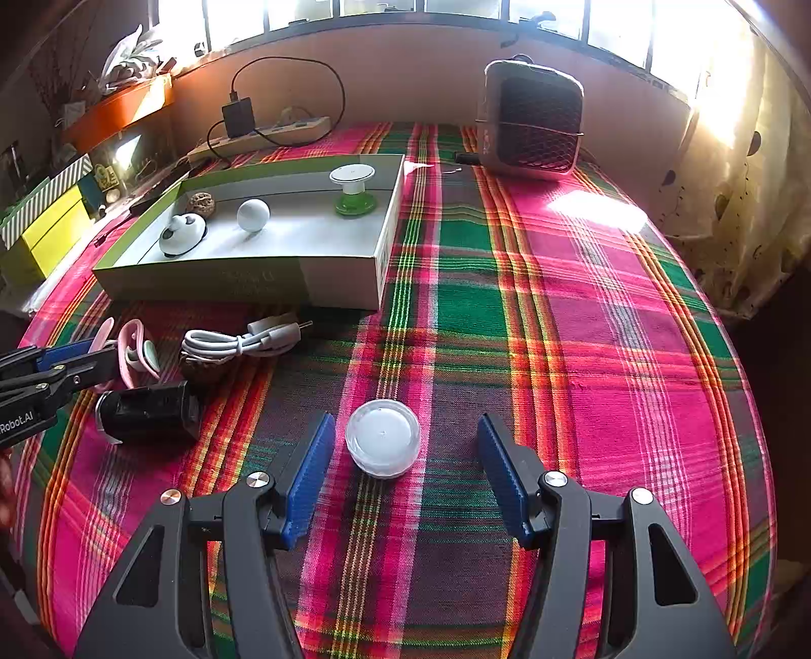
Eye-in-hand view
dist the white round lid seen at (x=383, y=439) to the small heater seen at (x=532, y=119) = 12 in
